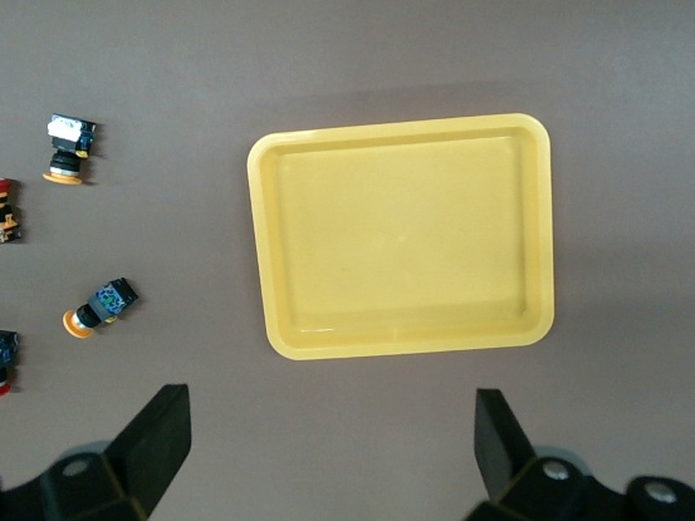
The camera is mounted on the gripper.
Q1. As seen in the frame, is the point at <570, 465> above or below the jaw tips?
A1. below

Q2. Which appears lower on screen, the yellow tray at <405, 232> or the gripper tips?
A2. the gripper tips

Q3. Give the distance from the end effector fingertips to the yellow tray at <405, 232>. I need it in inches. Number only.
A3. 16

